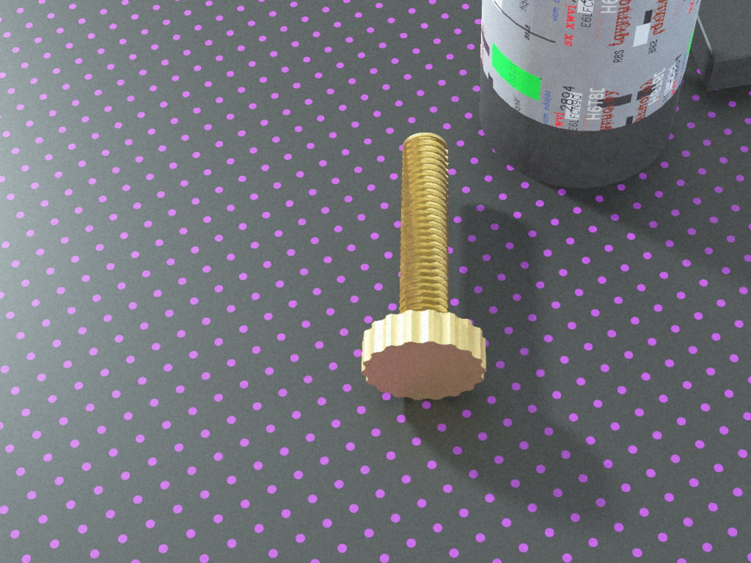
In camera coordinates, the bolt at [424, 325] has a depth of 49.5 cm.
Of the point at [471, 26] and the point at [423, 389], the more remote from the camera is the point at [471, 26].
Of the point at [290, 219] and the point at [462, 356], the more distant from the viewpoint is the point at [290, 219].
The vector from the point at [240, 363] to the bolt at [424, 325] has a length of 9.0 cm.
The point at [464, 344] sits 49.7 cm from the camera.
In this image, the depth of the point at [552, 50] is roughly 51.4 cm.
